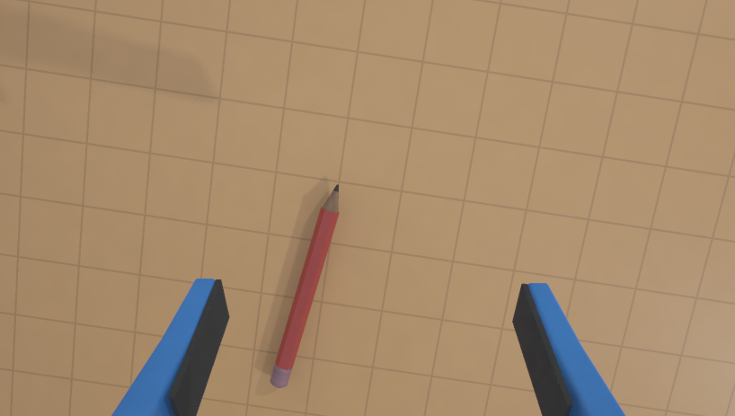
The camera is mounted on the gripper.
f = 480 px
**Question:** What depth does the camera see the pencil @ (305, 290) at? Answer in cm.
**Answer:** 25.1 cm.

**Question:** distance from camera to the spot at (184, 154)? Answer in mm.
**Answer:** 249 mm.

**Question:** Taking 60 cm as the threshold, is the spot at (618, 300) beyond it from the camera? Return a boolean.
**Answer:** False

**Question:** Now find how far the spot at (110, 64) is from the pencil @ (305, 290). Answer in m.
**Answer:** 0.154 m.

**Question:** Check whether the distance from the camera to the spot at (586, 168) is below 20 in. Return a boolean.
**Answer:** True

